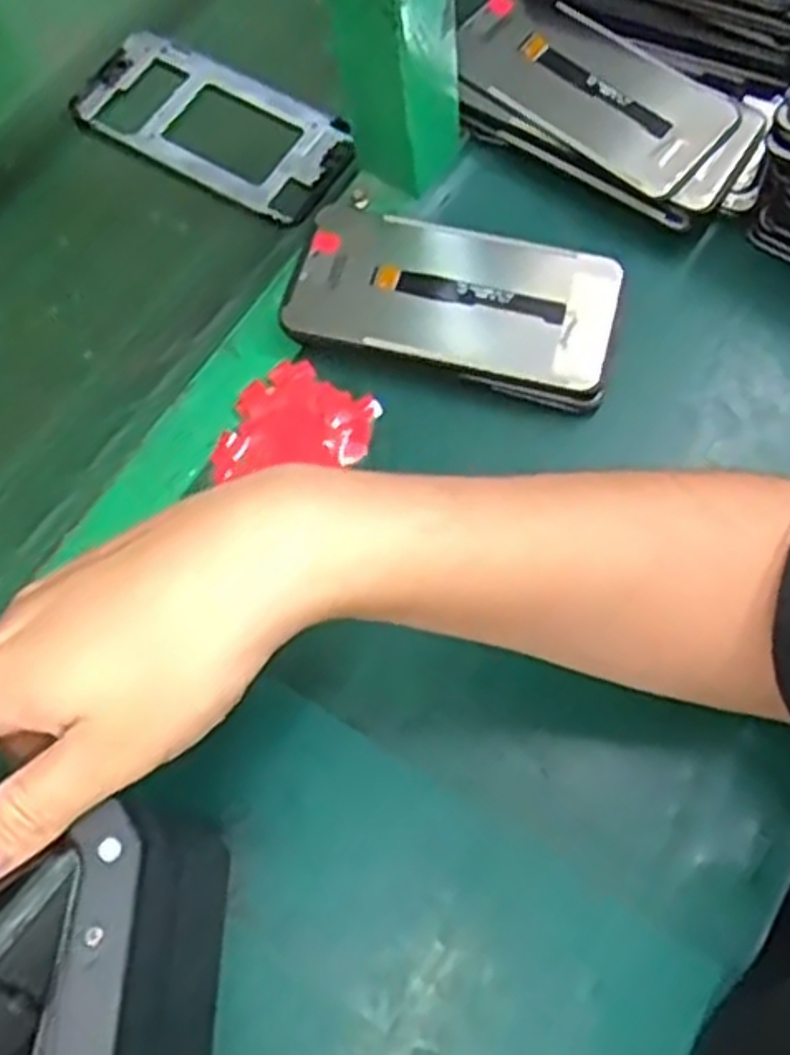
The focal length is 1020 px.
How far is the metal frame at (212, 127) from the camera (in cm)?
57.3
